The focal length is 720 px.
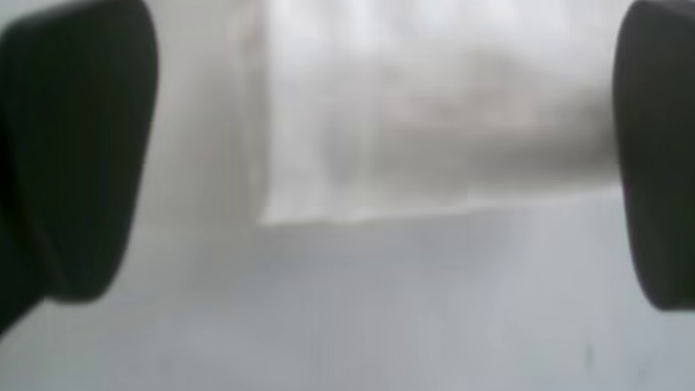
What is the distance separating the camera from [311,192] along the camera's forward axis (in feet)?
0.42

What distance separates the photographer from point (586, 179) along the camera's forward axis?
0.12 meters

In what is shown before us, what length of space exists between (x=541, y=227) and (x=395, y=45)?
0.136ft

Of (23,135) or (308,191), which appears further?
(308,191)

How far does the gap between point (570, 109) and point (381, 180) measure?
36mm

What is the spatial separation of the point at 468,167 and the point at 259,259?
4.0 cm

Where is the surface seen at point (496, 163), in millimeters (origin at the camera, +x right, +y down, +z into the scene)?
(26, -6, 125)

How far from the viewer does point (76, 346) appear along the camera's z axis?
0.438ft

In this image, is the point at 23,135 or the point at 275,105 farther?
the point at 275,105

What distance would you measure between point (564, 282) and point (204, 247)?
63mm

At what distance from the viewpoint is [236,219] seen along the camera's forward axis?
13.2 cm

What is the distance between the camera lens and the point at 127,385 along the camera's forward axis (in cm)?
13.2

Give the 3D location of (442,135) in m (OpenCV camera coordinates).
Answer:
(0.017, -0.011, 0.126)

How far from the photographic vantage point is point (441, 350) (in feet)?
0.42

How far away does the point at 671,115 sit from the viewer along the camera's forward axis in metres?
0.08

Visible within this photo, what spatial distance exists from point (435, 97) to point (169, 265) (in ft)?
0.18

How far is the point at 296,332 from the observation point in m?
0.13

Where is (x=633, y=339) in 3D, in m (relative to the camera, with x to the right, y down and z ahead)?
(0.050, 0.025, 0.126)

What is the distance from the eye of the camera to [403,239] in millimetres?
129

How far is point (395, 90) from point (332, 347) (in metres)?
0.05
